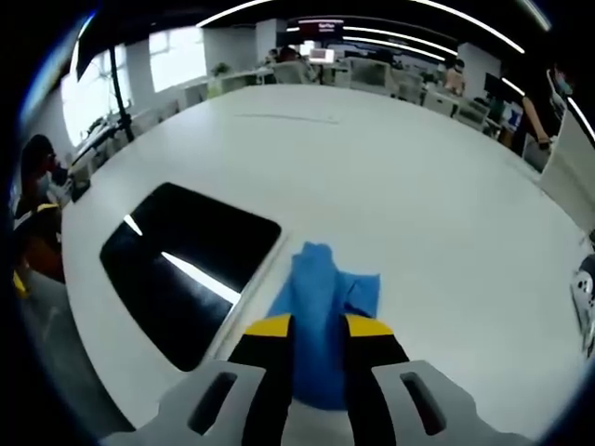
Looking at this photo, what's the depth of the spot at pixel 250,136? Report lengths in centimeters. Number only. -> 34.7
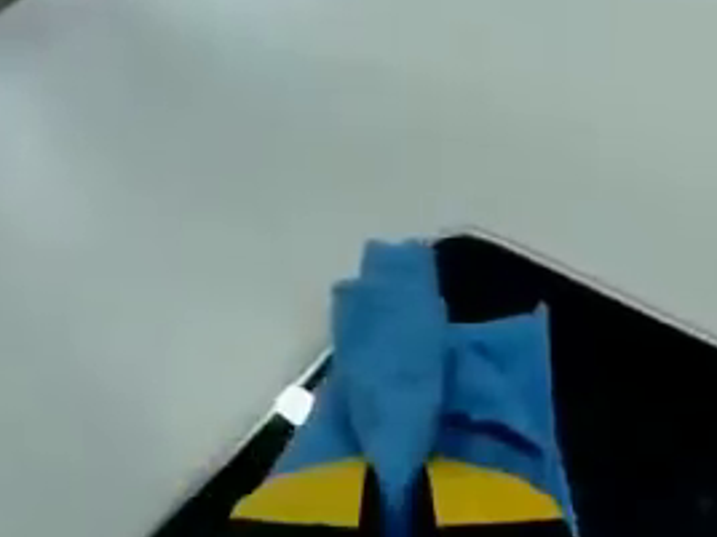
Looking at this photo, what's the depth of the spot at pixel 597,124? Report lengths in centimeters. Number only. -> 20.8
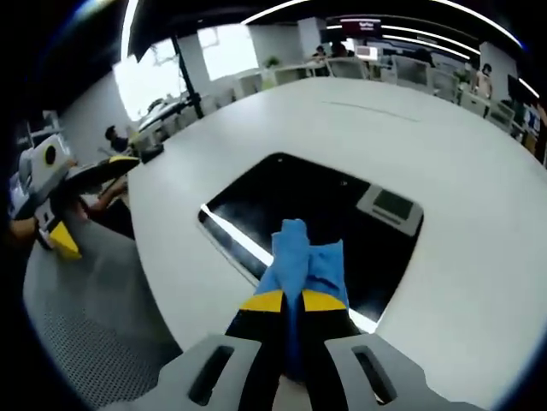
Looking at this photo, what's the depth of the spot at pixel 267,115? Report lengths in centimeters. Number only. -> 45.5
